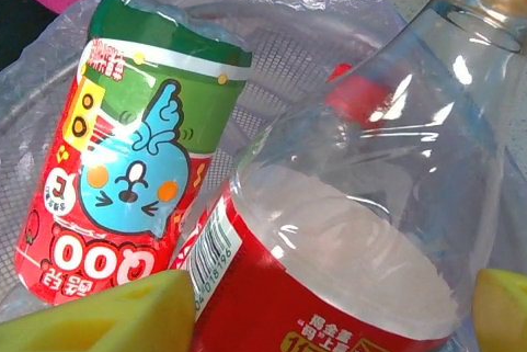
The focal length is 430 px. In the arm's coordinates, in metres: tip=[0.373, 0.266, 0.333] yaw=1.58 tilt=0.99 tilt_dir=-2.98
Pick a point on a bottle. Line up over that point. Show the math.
Bottle: at (161, 76)
Spot straight below the gripper: (339, 296)
Gap right in the picture ≈ -0.063 m
Gap up in the picture ≈ 0.076 m
Picture right, in the arm's axes = (cos(yaw), sin(yaw)) = (cos(1.58), sin(1.58)) = (-0.009, 1.000)
Picture up, in the arm's axes = (-sin(yaw), cos(yaw)) = (-1.000, -0.009)
Move = gap right × picture right + gap up × picture up = -0.063 × (-0.009, 1.000) + 0.076 × (-1.000, -0.009) = (-0.075, -0.064) m
Goal = tip + move = (0.373, 0.266) + (-0.075, -0.064) = (0.298, 0.202) m
Length of the move = √((-0.075)² + (-0.064)²) = 0.099 m
Lined up before moving (within 0.02 m)? 0.099 ≥ 0.02, so no
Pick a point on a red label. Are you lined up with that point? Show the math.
Red label: at (273, 339)
Spot straight below the gripper: (339, 296)
Gap right in the picture ≈ -0.015 m
Gap up in the picture ≈ -0.009 m
Picture right, in the arm's axes = (cos(yaw), sin(yaw)) = (cos(1.58), sin(1.58)) = (-0.009, 1.000)
Picture up, in the arm's axes = (-sin(yaw), cos(yaw)) = (-1.000, -0.009)
Move = gap right × picture right + gap up × picture up = -0.015 × (-0.009, 1.000) + (-0.009) × (-1.000, -0.009) = (0.009, -0.015) m
Goal = tip + move = (0.373, 0.266) + (0.009, -0.015) = (0.382, 0.251) m
Length of the move = √(0.009² + (-0.015)²) = 0.017 m
Lined up (within 0.02 m)? 0.017 < 0.02, so yes
